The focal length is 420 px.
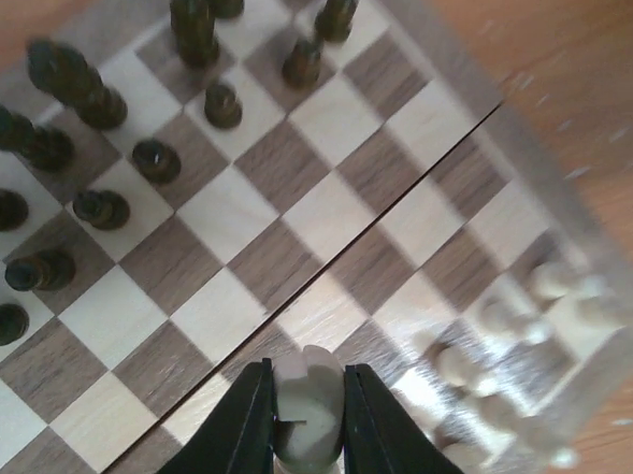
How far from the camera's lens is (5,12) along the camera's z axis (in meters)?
0.18

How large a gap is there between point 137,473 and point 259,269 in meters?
0.10

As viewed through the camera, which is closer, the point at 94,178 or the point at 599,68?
the point at 94,178

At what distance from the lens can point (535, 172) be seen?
19.9cm

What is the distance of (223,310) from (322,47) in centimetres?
11.9

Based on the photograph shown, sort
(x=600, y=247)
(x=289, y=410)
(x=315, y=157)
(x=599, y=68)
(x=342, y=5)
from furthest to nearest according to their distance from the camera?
(x=599, y=68), (x=600, y=247), (x=315, y=157), (x=342, y=5), (x=289, y=410)

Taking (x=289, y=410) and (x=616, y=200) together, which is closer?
(x=289, y=410)

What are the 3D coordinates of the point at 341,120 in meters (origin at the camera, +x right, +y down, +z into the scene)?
(0.011, -0.050, 0.181)

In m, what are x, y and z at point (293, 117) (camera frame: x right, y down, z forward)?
(-0.010, -0.050, 0.178)

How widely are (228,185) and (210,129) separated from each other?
0.079 feet

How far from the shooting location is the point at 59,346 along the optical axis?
0.526 feet

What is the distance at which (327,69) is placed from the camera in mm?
181

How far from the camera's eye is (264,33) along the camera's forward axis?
0.577ft

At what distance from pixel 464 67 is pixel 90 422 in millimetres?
220

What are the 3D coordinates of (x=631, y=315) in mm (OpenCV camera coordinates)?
(135, 34, 183)

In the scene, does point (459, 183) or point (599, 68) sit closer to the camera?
point (459, 183)

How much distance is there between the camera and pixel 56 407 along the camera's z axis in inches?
6.29

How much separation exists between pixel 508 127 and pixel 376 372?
0.418 ft

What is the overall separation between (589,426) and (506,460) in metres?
0.07

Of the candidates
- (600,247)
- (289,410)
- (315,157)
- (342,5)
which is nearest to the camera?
(289,410)

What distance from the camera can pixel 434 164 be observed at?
0.19 meters

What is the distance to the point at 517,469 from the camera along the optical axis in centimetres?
19.9

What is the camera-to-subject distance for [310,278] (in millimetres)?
179
